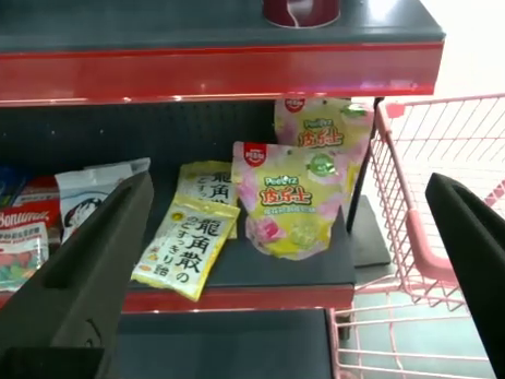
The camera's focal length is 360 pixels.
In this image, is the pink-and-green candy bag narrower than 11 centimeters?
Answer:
nope
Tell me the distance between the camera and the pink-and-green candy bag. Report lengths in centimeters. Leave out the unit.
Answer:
56
